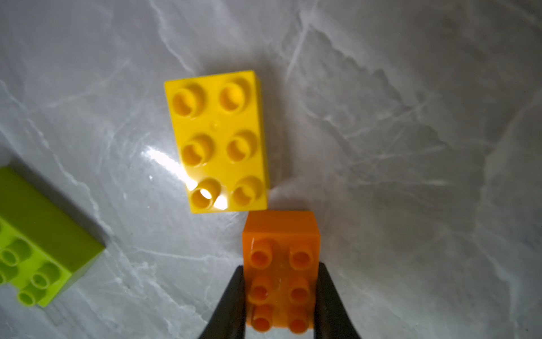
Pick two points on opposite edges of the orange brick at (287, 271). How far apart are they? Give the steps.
Actual size ≈ 3.1 cm
Edge pixels: (243, 271), (317, 272)
Size in the image = √((317 - 243)² + (272 - 271)²) = 74 px
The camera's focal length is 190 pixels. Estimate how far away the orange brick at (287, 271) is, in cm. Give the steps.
Distance = focal length × actual size / size in the image = 190 × 3.1 / 74 = 8.0 cm
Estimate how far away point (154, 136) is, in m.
0.091
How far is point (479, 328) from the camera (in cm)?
10.8
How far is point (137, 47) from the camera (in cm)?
8.1
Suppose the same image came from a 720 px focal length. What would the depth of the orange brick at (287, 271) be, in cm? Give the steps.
Distance = focal length × actual size / size in the image = 720 × 3.1 / 74 = 30.2 cm
